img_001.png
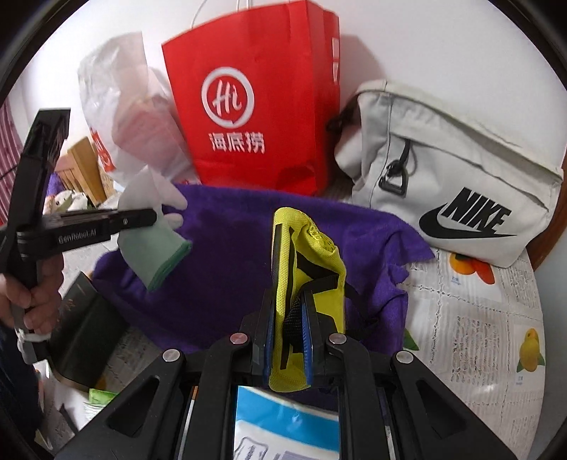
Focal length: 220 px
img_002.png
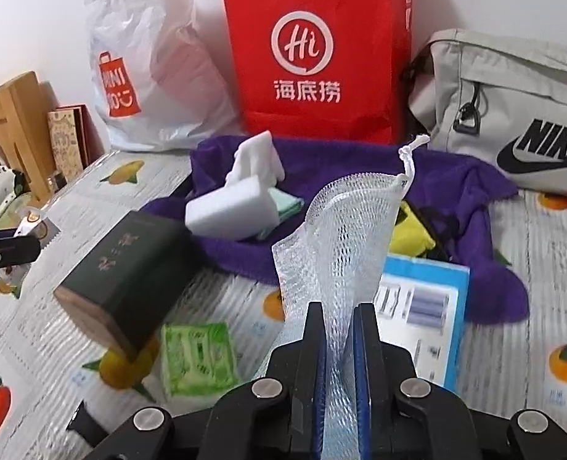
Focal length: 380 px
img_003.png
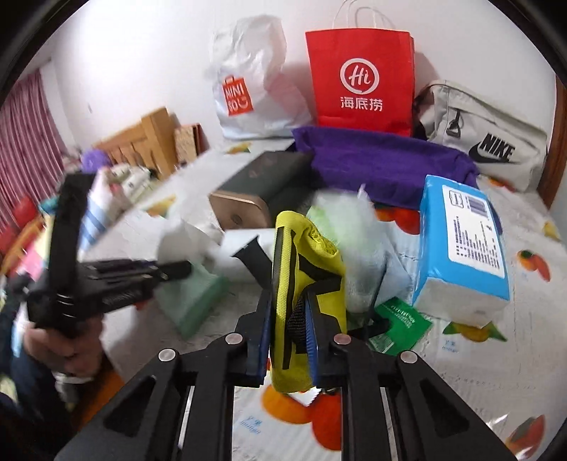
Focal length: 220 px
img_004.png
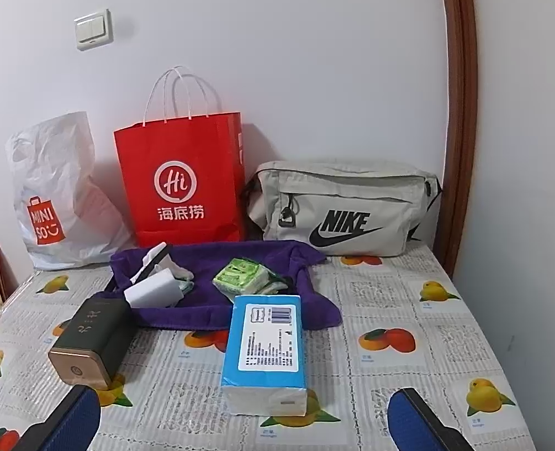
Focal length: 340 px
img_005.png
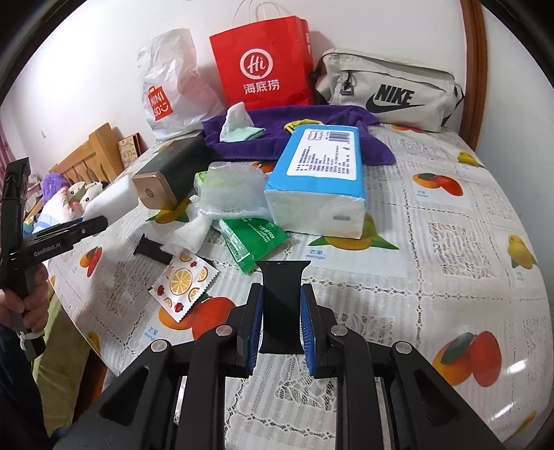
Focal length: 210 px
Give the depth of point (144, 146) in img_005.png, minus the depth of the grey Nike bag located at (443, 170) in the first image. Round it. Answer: 61 cm
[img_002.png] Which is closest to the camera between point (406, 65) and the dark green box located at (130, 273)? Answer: the dark green box located at (130, 273)
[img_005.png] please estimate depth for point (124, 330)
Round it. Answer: about 16 cm
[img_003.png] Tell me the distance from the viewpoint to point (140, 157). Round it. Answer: about 101 cm
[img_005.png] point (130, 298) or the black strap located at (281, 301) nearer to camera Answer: the black strap located at (281, 301)
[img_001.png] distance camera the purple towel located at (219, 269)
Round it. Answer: about 24 cm
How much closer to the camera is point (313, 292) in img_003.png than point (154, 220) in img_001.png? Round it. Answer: 8 cm
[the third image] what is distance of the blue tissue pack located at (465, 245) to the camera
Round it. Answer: about 14 cm
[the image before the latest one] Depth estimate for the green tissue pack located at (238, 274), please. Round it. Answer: about 50 cm
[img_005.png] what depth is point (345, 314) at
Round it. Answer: about 16 cm
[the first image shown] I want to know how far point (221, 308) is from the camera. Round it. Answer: about 20 cm
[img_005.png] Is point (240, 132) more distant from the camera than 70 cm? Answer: no
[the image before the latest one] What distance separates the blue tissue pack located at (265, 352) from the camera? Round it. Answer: about 36 cm
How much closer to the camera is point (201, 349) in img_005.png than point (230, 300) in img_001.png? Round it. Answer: 15 cm
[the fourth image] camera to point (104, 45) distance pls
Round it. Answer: about 63 cm
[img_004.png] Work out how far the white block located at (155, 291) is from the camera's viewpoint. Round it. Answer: about 48 cm
